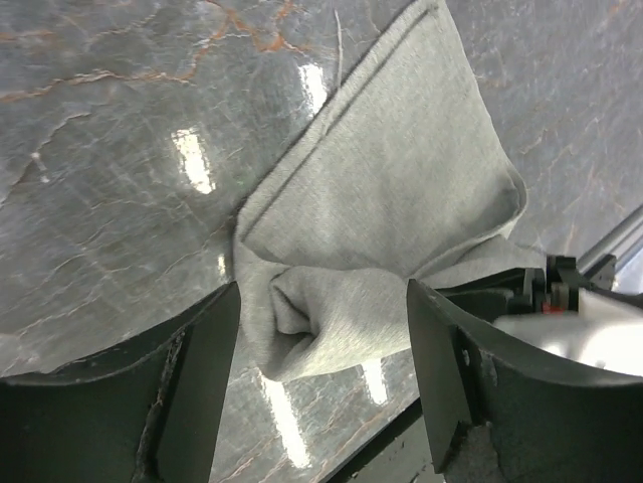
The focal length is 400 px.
[request] Is the camera closer to the surface at [319, 418] than to the surface at [348, 84]? Return a boolean.
[reply] false
[request] Is the camera closer to the surface at [354, 164] than to the surface at [132, 123]? Return a boolean.
[reply] false
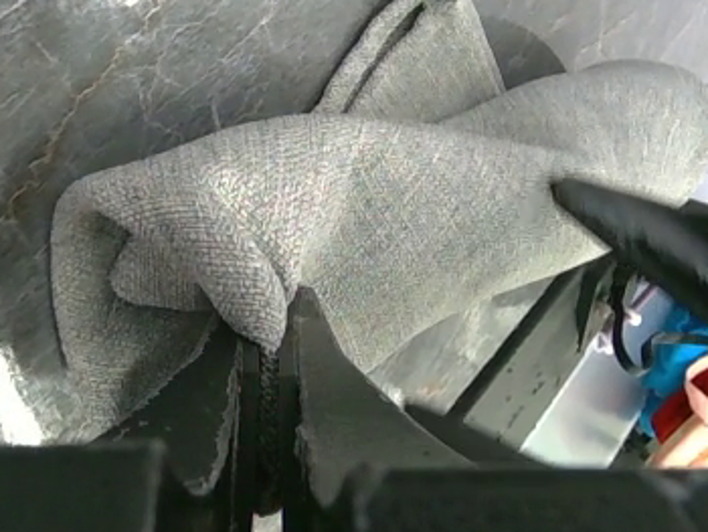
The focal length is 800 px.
[request] Is the camera closer to the surface at [71, 122] than to the surface at [460, 211]? Return a boolean.
[reply] true
[request] Is the camera closer to the surface at [395, 67] than to the surface at [41, 187]? Return a boolean.
[reply] false
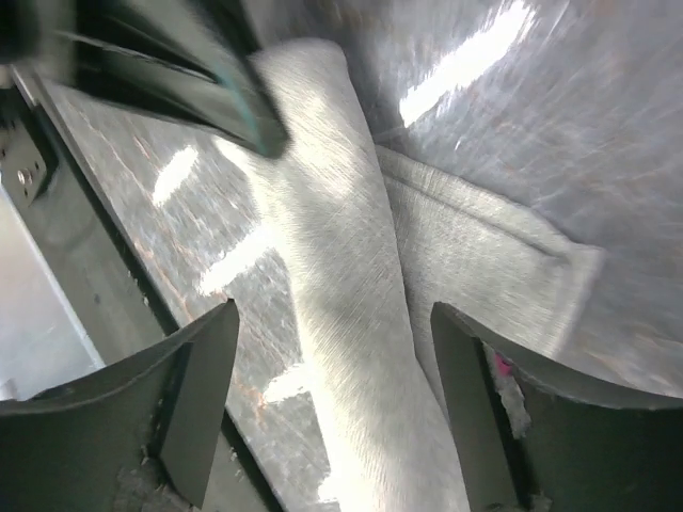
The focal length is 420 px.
[request] Is the camera closer to the surface at [126, 321] than to the surface at [337, 120]? Return a boolean.
[reply] false
[request] Is the camera closer to the surface at [213, 49] than to the surface at [72, 136]? Return a boolean.
[reply] true
